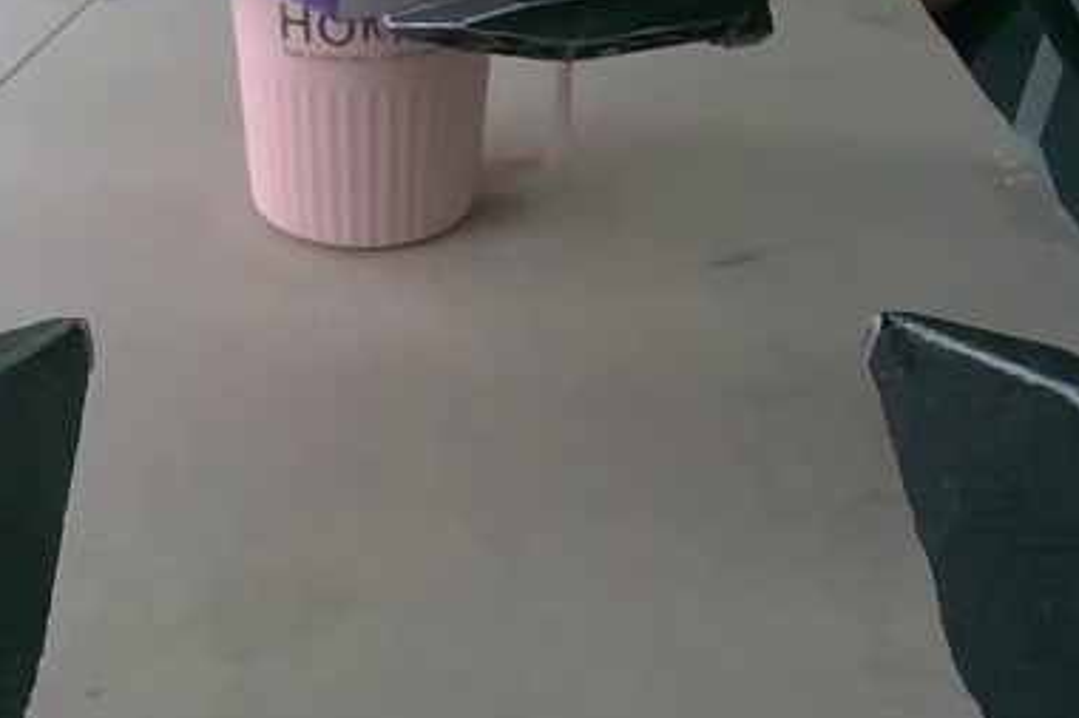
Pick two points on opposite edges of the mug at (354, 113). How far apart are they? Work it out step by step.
True size ≈ 7.7 cm
Opposite edges: (242, 113), (484, 113)
Size in pixels = 484 − 242 = 242 px
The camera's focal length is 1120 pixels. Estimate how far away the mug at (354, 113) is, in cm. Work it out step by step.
Distance = focal length × true size ÷ size in pixels = 1120 × 7.7 ÷ 242 = 35.6 cm
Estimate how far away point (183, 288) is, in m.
0.35
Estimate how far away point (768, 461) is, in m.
0.28
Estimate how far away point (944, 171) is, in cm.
41.5
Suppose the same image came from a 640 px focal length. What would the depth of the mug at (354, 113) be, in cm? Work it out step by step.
Distance = focal length × true size ÷ size in pixels = 640 × 7.7 ÷ 242 = 20.4 cm
